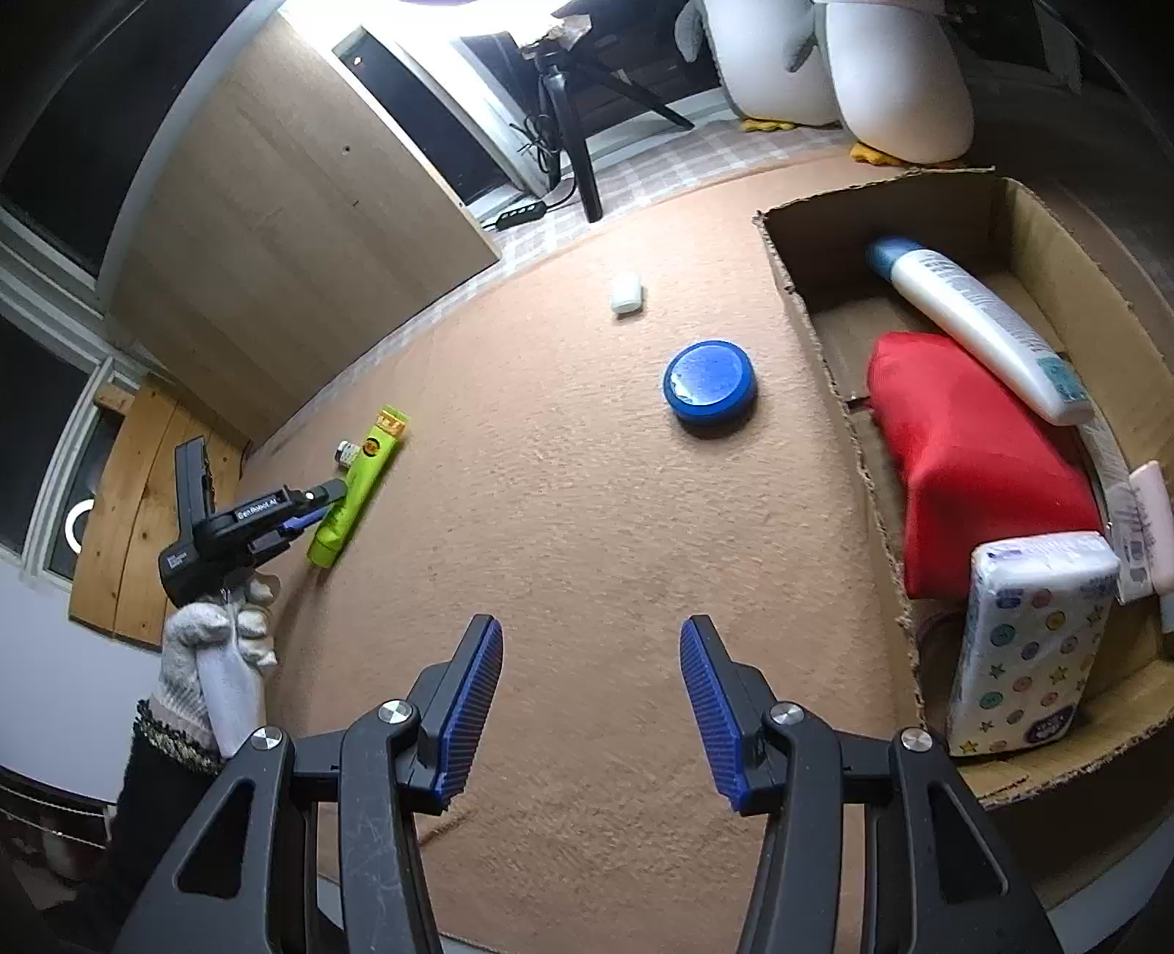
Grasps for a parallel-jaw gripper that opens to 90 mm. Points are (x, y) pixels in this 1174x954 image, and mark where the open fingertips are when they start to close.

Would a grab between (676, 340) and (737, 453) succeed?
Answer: Yes

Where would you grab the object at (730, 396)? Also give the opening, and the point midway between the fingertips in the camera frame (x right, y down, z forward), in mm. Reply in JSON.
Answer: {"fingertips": [[710, 337], [712, 445]], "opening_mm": 74, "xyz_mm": [67, -67, 234]}

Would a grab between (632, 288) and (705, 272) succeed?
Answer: No

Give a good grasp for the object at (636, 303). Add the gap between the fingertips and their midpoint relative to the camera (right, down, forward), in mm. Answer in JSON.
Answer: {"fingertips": [[603, 303], [657, 290]], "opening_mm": 43, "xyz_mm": [29, -150, 293]}

